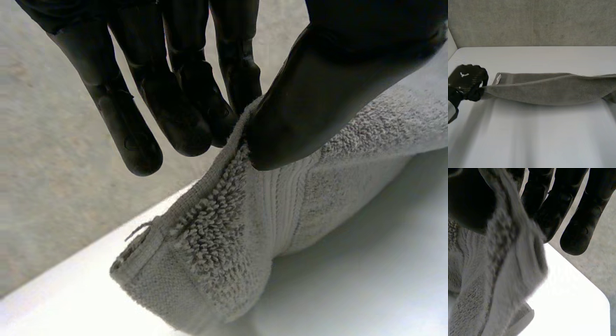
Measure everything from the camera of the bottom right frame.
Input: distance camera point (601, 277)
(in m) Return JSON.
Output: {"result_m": 0.702}
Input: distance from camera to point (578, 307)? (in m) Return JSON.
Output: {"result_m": 0.532}
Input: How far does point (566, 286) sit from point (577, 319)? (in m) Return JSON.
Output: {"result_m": 0.114}
